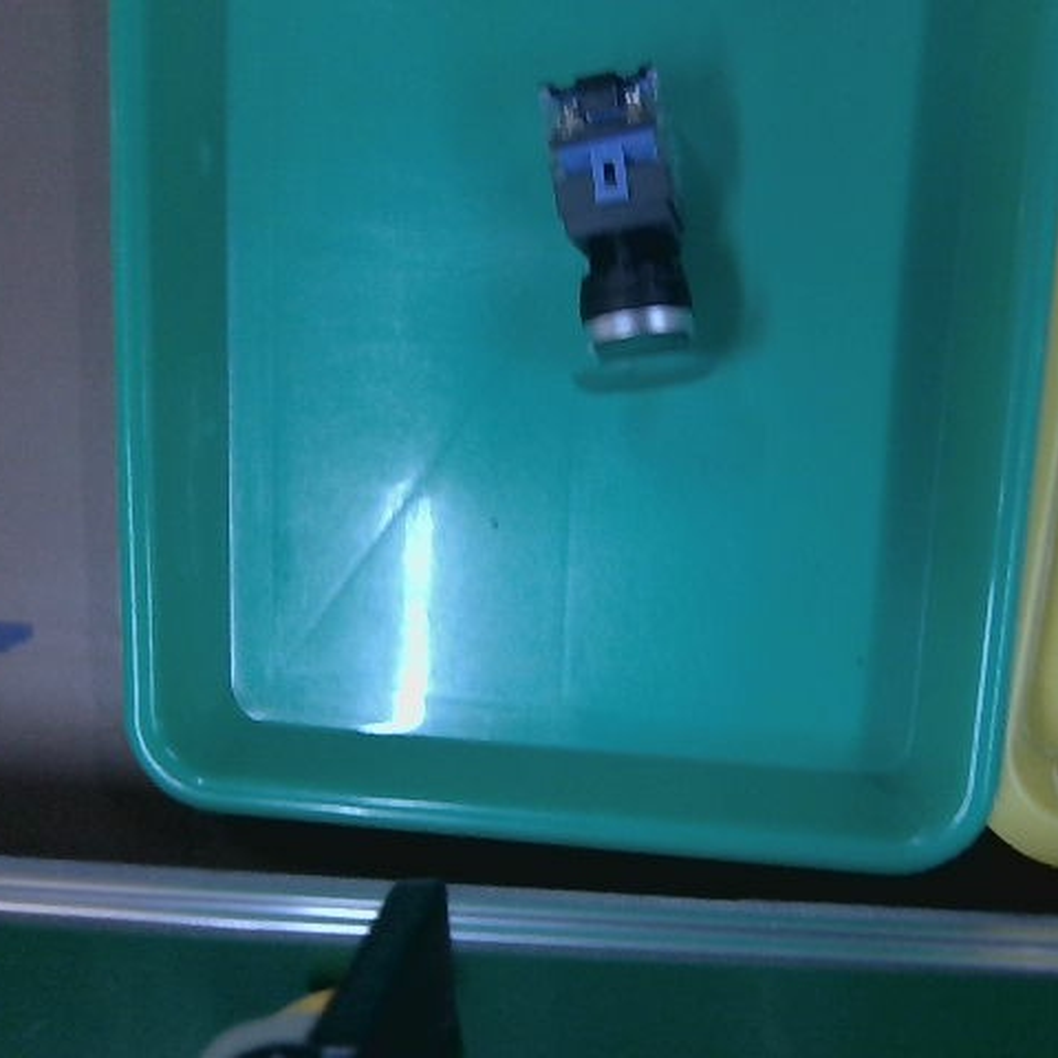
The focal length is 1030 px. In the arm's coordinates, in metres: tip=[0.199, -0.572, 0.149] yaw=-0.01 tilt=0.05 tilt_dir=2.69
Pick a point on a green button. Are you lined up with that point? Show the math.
Green button: pixel (618, 210)
Spot straight below the gripper: (744, 678)
Offset right in the image ≈ -0.028 m
Offset up in the image ≈ 0.127 m
Image right, in the arm's axes = (cos(yaw), sin(yaw)) = (cos(-0.01), sin(-0.01)) = (1.000, -0.010)
Image up, in the arm's axes = (-sin(yaw), cos(yaw)) = (0.010, 1.000)
Move = offset right * image right + offset up * image up = -0.028 * (1.000, -0.010) + 0.127 * (0.010, 1.000) = (-0.027, 0.127) m
New position = tip + move = (0.199, -0.572) + (-0.027, 0.127) = (0.172, -0.445) m
Distance to move = sqrt((-0.027)^2 + 0.127^2) = 0.130 m
Lined up (within 0.02 m)? 0.130 >= 0.02, so no
